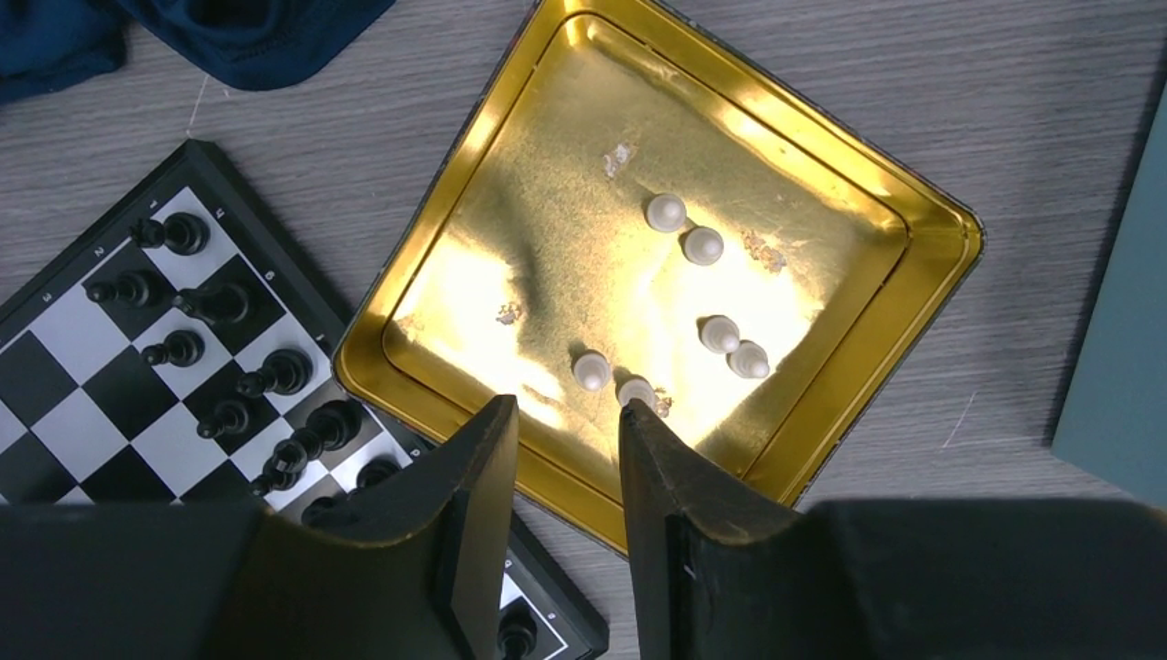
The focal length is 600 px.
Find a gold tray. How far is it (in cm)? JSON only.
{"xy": [629, 113], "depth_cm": 24.1}
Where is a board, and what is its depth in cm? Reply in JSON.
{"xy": [103, 413], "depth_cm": 25.6}
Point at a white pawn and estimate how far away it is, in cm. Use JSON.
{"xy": [666, 213], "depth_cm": 24.3}
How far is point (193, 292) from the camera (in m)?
0.22
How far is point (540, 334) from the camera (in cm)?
25.7
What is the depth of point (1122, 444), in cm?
22.2
